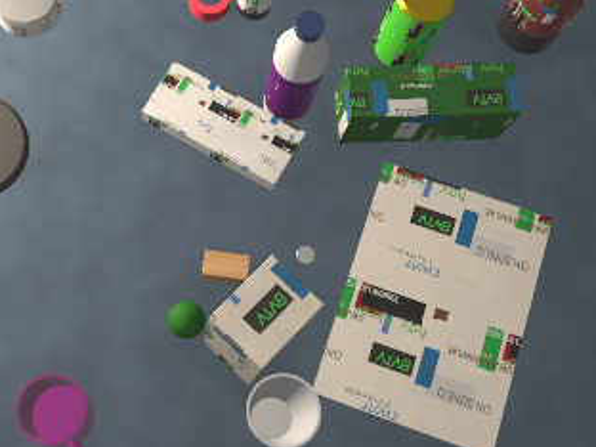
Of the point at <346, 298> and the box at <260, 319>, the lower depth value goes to the box at <260, 319>.
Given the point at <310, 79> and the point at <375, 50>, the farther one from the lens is the point at <375, 50>.
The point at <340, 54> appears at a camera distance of 42 inches.
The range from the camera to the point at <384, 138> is 41 inches.
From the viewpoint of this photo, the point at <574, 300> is 40 inches away.
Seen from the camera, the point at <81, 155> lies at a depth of 39 inches.
